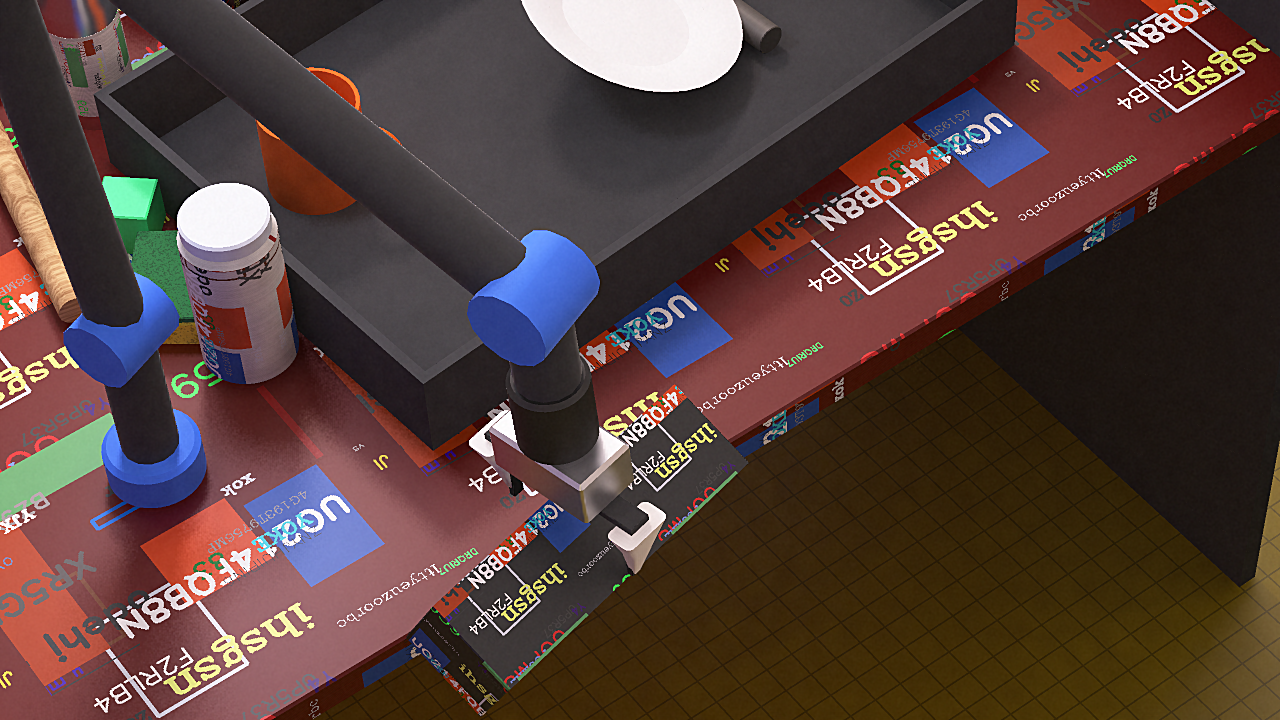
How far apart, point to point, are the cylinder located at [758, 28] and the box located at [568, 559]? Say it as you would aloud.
sixty-seven centimetres

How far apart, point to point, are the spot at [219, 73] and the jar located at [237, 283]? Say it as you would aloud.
forty-two centimetres

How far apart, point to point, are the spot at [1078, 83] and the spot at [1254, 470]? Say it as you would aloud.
fifty-two centimetres

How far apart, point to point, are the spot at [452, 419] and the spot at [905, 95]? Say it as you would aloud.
forty-six centimetres

